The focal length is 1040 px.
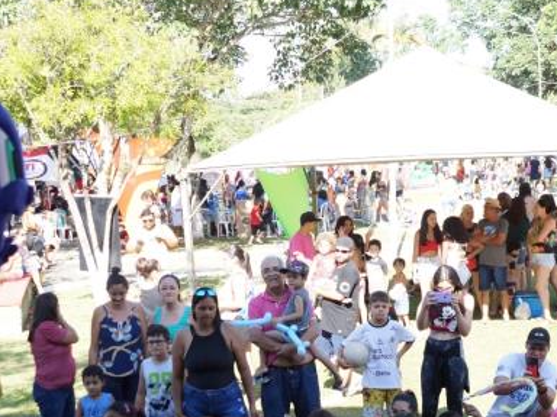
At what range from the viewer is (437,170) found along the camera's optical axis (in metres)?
47.1

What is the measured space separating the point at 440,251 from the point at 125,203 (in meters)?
12.8

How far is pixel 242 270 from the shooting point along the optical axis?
12.6 metres

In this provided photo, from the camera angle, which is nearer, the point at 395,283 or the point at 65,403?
the point at 65,403

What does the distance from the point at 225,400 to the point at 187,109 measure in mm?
12444

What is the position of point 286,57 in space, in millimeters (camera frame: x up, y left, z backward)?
(3975, -218, -27796)

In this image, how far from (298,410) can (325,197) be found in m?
20.0

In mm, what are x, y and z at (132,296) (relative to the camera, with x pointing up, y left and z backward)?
(-1500, 2481, -17769)

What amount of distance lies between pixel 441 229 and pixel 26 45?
6.69 metres

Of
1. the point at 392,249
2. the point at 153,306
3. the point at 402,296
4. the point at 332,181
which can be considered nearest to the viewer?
the point at 153,306

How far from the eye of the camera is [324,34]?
27069 millimetres

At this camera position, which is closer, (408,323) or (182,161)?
(408,323)

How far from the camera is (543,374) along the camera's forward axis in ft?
23.9

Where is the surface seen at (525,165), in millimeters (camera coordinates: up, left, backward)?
(1943, -11302, -47603)

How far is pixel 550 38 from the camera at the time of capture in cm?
5445

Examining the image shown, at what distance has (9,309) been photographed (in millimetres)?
15792

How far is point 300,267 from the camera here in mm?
8664

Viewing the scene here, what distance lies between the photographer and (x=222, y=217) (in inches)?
1206

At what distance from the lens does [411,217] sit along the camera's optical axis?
29.8 m

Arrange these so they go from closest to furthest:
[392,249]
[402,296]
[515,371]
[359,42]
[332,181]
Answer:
[515,371] → [402,296] → [392,249] → [359,42] → [332,181]

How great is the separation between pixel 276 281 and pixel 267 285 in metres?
0.10

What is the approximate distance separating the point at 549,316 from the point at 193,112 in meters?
8.08
